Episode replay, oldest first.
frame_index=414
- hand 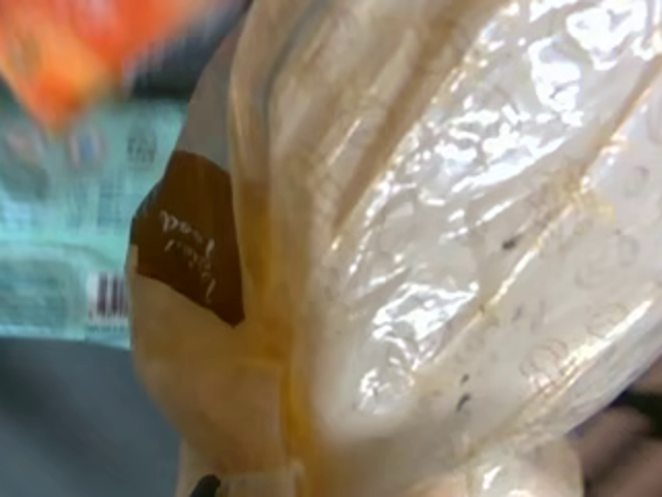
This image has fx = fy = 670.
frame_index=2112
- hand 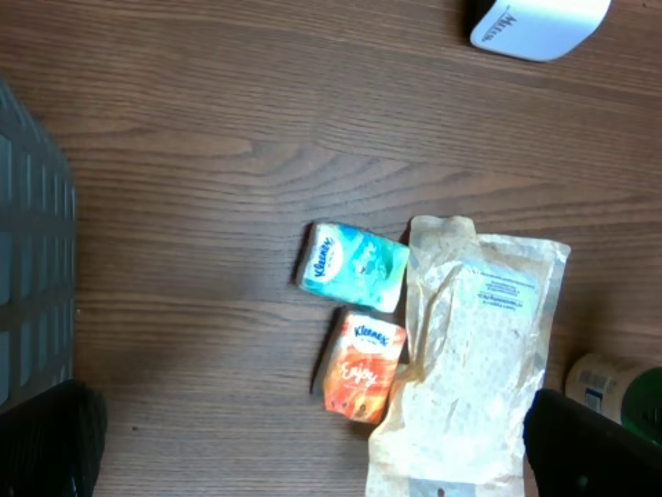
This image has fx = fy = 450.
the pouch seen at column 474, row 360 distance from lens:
344 mm
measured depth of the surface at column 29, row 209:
193 mm
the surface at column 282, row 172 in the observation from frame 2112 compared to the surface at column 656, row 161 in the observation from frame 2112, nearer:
the surface at column 282, row 172 in the observation from frame 2112
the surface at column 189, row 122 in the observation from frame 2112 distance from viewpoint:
328 mm
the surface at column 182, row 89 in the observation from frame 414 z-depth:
211 mm
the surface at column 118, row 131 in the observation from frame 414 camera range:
197 mm
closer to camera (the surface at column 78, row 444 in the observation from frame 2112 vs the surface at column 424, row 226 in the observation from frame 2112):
the surface at column 78, row 444 in the observation from frame 2112
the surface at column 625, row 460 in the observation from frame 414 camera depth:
187 mm
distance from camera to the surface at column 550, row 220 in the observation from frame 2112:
404 mm
